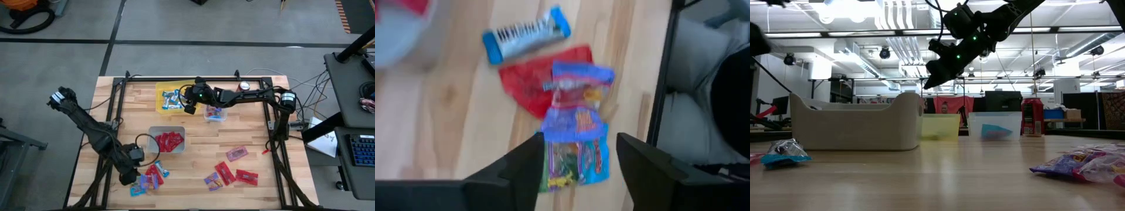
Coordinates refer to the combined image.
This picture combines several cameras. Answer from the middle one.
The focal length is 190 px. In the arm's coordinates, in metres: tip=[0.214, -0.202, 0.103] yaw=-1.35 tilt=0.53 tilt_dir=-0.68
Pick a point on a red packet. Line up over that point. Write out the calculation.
Red packet: at (528, 85)
Going straight down, the gripper lands at: (531, 122)
Error right in the image ≈ -0.005 m
Error up in the image ≈ 0.040 m
Image right, in the arm's axes = (cos(yaw), sin(yaw)) = (cos(-1.35), sin(-1.35)) = (0.219, -0.976)
Image up, in the arm's axes = (-sin(yaw), cos(yaw)) = (0.976, 0.219)
Move = error right × image right + error up × image up = -0.005 × (0.219, -0.976) + 0.040 × (0.976, 0.219) = (0.038, 0.014) m
New position = tip + move = (0.214, -0.202) + (0.038, 0.014) = (0.252, -0.188) m
Length of the move = √(0.038² + 0.014²) = 0.040 m
Lined up before moving (within 0.02 m)? 0.040 ≥ 0.02, so no
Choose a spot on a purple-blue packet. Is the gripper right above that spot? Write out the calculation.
Purple-blue packet: at (575, 124)
Going straight down, the gripper lands at: (531, 122)
Error right in the image ≈ 0.045 m
Error up in the image ≈ -0.003 m
Image right, in the arm's axes = (cos(yaw), sin(yaw)) = (cos(-1.35), sin(-1.35)) = (0.219, -0.976)
Image up, in the arm's axes = (-sin(yaw), cos(yaw)) = (0.976, 0.219)
Move = error right × image right + error up × image up = 0.045 × (0.219, -0.976) + (-0.003) × (0.976, 0.219) = (0.007, -0.045) m
New position = tip + move = (0.214, -0.202) + (0.007, -0.045) = (0.221, -0.247) m
Length of the move = √(0.007² + (-0.045)²) = 0.046 m
Lined up (within 0.02 m)? 0.046 ≥ 0.02, so no
